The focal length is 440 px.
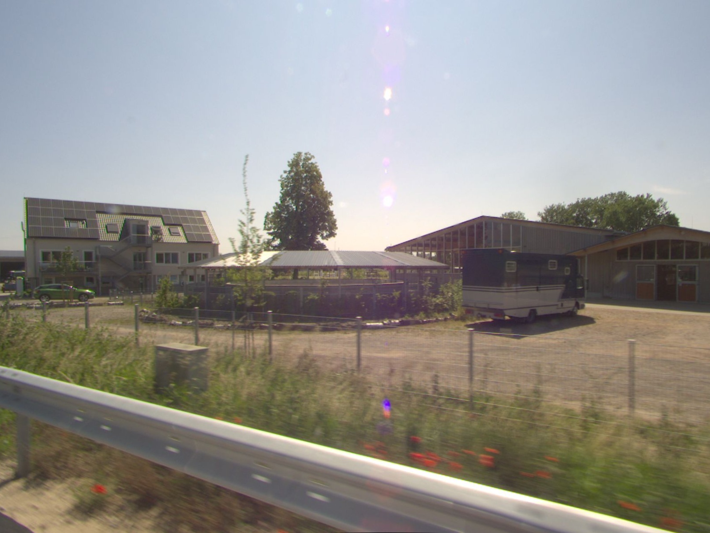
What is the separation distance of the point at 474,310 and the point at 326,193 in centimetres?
2969

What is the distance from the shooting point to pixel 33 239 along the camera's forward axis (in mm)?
47693

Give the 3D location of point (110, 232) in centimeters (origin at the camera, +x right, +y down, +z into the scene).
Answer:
(-2813, -376, 5227)

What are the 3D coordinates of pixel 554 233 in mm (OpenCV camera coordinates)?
(18158, -2860, 38595)

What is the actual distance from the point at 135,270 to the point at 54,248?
793 cm

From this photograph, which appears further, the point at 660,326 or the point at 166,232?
the point at 166,232

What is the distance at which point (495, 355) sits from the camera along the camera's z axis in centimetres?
1438

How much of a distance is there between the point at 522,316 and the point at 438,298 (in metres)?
5.54

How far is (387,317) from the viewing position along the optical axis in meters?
22.8

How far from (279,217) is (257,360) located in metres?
37.3

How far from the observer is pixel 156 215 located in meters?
57.9

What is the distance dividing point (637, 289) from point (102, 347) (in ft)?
117

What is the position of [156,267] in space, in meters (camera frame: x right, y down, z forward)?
(-23.88, 0.12, 54.35)

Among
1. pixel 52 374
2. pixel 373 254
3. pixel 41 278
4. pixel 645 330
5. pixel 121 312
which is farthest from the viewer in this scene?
pixel 41 278

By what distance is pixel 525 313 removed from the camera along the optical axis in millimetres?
21186

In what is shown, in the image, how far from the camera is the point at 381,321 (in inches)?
859

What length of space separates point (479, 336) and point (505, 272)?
3467 millimetres

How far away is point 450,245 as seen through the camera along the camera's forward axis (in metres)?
56.8

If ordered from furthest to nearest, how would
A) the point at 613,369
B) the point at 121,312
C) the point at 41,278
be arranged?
the point at 41,278 > the point at 121,312 > the point at 613,369

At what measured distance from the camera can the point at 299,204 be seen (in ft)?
152

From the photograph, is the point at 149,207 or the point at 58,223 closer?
the point at 58,223

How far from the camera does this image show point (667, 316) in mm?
24395
